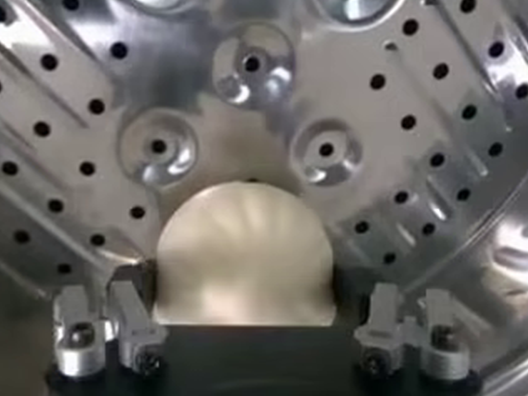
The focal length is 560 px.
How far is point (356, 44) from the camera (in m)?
0.220
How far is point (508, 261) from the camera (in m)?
0.235
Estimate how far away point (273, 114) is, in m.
0.230
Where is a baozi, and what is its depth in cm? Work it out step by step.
Location: (244, 253)
Edge pixels: (157, 253), (333, 253)
Span in pixels = 333 − 157 = 176 px
Real span ≈ 7.5 cm
Depth = focal length × real span ÷ span in pixels = 560 × 7.5 ÷ 176 = 23.9 cm
